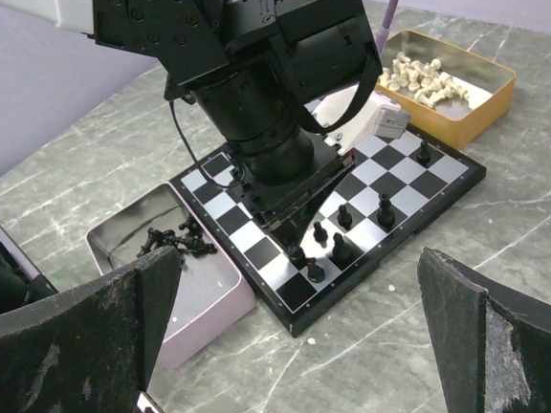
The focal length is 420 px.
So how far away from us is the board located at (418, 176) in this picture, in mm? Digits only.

462

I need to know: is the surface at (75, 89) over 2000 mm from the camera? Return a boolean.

False

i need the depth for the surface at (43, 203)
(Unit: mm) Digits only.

636

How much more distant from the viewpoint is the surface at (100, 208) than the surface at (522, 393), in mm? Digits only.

522

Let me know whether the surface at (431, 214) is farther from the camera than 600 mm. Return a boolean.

False

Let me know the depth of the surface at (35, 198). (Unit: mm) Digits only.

650

